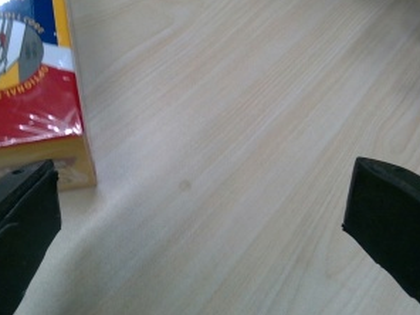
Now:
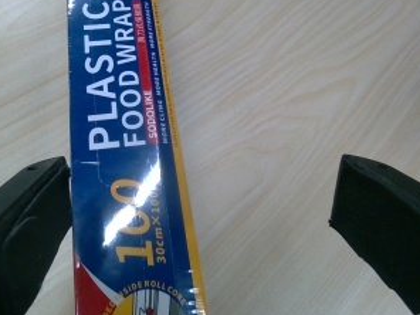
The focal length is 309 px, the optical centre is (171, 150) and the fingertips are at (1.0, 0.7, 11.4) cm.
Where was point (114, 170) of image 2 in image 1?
out of view
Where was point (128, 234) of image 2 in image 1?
out of view
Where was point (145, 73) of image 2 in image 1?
out of view
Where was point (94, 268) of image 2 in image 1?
out of view
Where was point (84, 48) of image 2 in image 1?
out of view
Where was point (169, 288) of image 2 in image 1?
[25, 19]
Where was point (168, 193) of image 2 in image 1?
out of view
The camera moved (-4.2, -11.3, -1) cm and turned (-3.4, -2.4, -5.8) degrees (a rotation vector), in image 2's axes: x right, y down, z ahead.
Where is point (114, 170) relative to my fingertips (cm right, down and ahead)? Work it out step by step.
Same point in image 1: out of view, so can't triangulate
Estimated depth: about 13.3 cm
Right of the camera = (x - centre x) * depth / focal length = (114 - 171) * 13.3 / 309 = -2.5 cm
Down from the camera = (y - centre y) * depth / focal length = (170 - 150) * 13.3 / 309 = 0.9 cm
Offset = (right, down, depth) - fingertips = (-2.5, 0.9, 13.3) - (1.0, 0.7, 11.4) = (-3.5, 0.2, 1.9) cm
If I closed now, would that point be between the fingertips? no
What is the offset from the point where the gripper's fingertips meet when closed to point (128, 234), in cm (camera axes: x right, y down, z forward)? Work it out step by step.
Same point in image 1: out of view, so can't triangulate
Estimated depth: about 12.4 cm
Right of the camera = (x - centre x) * depth / focal length = (128 - 171) * 12.4 / 309 = -1.7 cm
Down from the camera = (y - centre y) * depth / focal length = (234 - 150) * 12.4 / 309 = 3.4 cm
Offset = (right, down, depth) - fingertips = (-1.7, 3.4, 12.4) - (1.0, 0.7, 11.4) = (-2.7, 2.7, 1.0) cm
If I closed now, would that point be between the fingertips? no
